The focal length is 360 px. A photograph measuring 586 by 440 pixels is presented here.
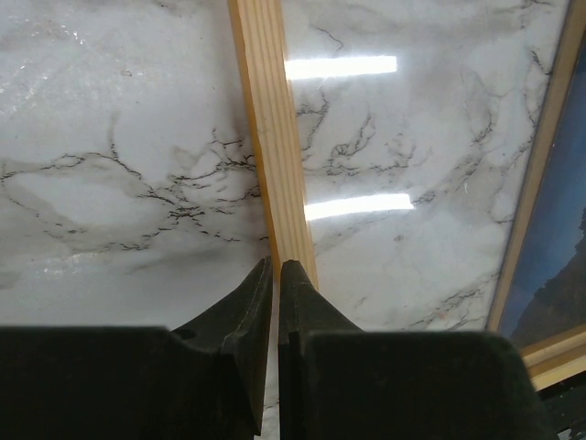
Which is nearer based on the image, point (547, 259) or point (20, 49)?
point (20, 49)

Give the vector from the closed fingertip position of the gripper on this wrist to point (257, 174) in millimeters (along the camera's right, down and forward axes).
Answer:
(-11, -42, 18)

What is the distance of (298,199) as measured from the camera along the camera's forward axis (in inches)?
6.66

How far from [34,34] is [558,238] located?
30.6 centimetres

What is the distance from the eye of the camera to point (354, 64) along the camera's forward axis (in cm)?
16.8

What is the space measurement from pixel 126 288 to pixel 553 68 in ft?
0.852

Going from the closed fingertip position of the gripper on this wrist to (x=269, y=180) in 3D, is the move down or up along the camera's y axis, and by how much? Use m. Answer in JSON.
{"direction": "up", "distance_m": 0.039}

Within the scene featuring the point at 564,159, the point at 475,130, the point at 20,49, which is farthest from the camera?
the point at 564,159

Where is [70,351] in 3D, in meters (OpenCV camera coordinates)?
(-0.021, 0.012, 0.032)

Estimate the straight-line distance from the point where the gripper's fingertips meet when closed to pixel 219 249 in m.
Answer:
0.037

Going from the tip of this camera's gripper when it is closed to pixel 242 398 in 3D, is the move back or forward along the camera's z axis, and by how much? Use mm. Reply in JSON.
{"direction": "back", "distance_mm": 83}

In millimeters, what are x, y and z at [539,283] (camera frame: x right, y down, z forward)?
(172, 42, 249)

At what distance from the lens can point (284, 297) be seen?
3.99 inches

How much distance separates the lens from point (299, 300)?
9.8 centimetres

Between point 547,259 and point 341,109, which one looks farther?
point 547,259

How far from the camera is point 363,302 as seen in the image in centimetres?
20.8

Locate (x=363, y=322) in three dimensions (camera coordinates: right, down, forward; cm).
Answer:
(4.0, 5.8, 21.1)

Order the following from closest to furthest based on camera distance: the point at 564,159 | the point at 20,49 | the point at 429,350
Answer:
the point at 429,350, the point at 20,49, the point at 564,159

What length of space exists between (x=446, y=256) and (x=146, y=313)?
0.563ft

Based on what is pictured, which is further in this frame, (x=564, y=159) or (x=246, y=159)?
(x=564, y=159)

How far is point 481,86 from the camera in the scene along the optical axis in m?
0.194

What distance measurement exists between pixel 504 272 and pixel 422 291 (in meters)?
0.064

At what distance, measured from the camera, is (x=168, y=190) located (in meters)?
0.156

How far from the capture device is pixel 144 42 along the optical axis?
5.45 inches

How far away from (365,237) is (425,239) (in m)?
0.040

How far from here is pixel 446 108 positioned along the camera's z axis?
19.1cm

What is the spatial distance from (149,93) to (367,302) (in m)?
0.155
